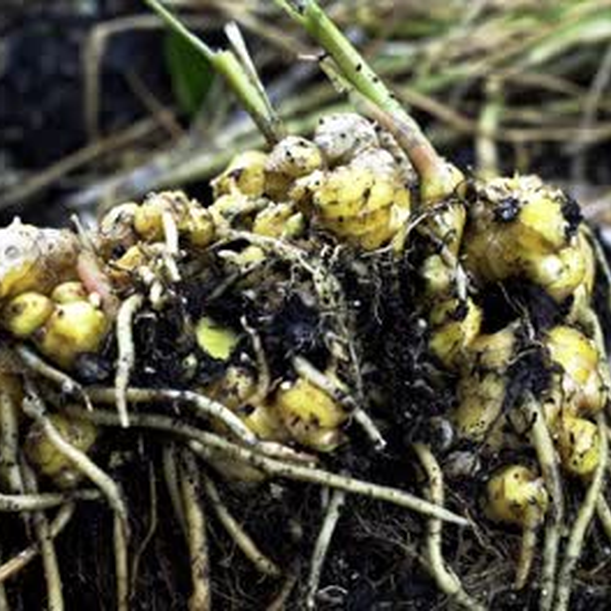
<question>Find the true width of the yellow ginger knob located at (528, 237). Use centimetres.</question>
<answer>About 4 cm.</answer>
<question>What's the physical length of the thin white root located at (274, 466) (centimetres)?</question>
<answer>I'd put the thin white root located at (274, 466) at 10 cm.</answer>
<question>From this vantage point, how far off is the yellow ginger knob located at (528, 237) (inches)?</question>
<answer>I'd say 21 in.</answer>
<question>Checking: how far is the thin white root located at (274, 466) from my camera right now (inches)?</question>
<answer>20 in from the camera.</answer>
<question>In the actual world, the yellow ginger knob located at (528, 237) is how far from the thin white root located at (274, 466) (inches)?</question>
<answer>My estimate is 4 in.</answer>
